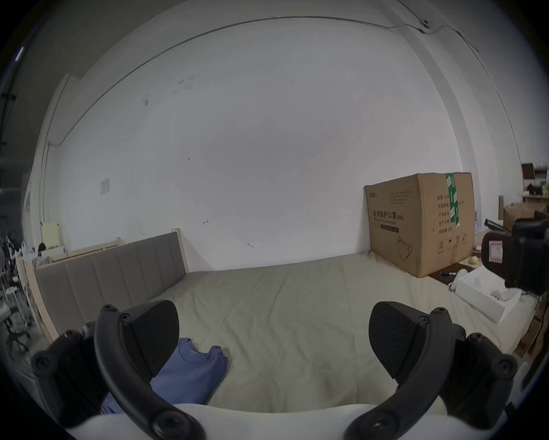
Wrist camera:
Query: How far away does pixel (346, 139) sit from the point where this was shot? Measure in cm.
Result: 116.6 cm
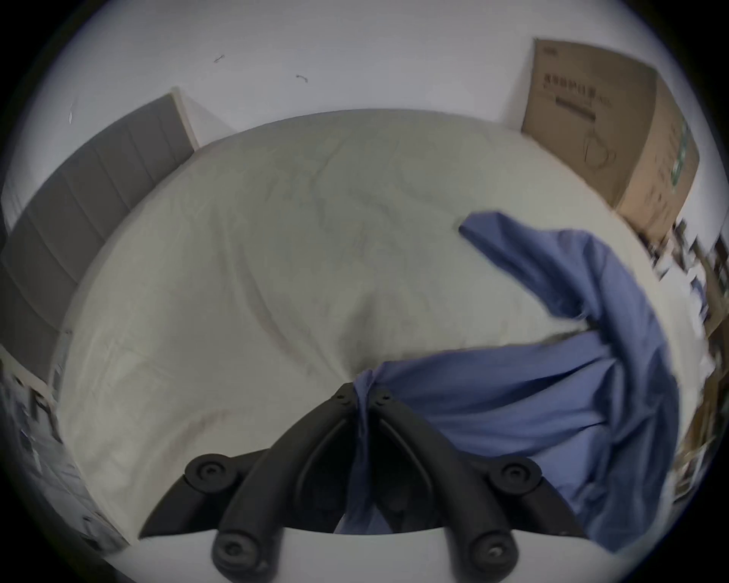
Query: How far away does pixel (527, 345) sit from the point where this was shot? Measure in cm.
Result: 13.1 cm
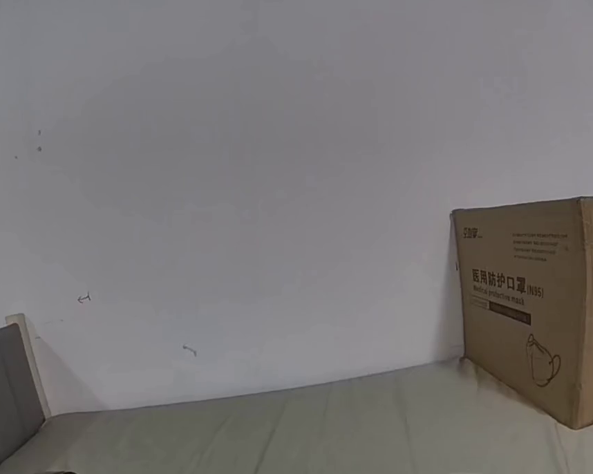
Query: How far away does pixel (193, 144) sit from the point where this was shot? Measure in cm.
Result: 121.2 cm
